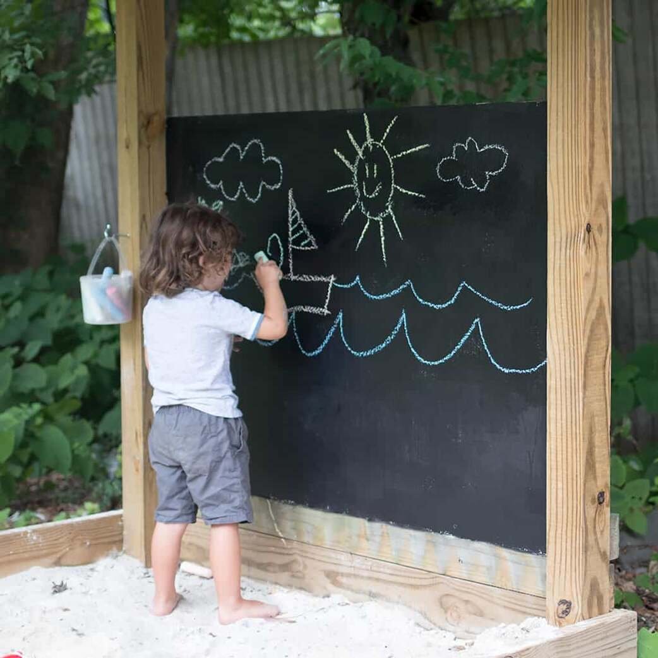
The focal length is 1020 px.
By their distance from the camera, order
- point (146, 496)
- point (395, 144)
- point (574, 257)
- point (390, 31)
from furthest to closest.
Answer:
point (390, 31)
point (146, 496)
point (395, 144)
point (574, 257)

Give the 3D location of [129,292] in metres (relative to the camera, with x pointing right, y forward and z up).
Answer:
(-0.72, 3.71, 0.13)

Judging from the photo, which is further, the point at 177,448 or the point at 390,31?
the point at 390,31

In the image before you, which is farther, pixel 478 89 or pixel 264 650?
pixel 478 89

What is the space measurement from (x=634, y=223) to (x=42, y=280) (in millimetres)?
3126

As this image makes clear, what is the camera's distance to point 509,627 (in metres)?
2.83

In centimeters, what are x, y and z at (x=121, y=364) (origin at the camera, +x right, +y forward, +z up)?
(-78, 386, -13)

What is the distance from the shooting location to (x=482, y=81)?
5.31 m

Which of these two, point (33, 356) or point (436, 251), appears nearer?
point (436, 251)

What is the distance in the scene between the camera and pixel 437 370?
3.06 meters

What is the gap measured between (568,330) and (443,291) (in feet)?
1.52

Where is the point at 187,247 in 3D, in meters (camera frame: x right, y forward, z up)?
(-0.44, 3.18, 0.25)

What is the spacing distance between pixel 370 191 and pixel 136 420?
1.32m

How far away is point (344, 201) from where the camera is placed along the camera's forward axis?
3275 mm

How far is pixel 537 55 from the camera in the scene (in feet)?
15.5

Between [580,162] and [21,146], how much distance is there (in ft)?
12.3

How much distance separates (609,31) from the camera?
2674 millimetres

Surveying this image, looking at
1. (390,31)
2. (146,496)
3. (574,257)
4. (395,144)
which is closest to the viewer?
(574,257)

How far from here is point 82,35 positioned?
5.88 metres

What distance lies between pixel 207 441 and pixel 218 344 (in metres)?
0.30

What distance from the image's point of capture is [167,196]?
3809mm

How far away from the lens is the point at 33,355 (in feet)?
16.8

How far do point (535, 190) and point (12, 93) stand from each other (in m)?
3.76
